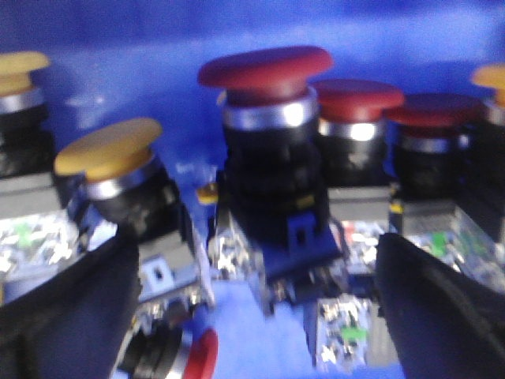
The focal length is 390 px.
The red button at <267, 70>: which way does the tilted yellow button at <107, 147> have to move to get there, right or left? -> right
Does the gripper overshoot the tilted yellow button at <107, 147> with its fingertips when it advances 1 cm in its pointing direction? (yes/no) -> no
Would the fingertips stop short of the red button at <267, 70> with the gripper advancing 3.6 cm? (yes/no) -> no
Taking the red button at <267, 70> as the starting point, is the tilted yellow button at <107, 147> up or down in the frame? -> down
